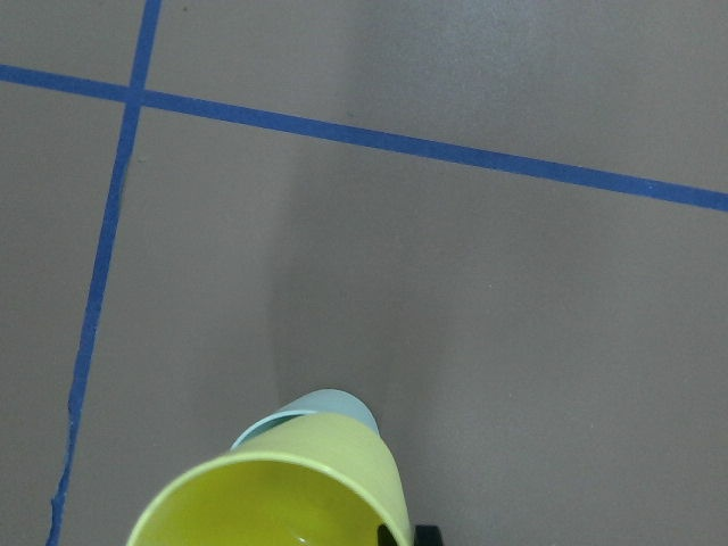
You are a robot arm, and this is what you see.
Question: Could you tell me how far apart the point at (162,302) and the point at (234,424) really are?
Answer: 8.8 cm

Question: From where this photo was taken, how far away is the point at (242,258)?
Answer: 31.9 cm

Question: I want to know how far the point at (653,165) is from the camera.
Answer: 30.1 cm

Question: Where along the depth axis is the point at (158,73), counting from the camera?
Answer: 32.1 cm

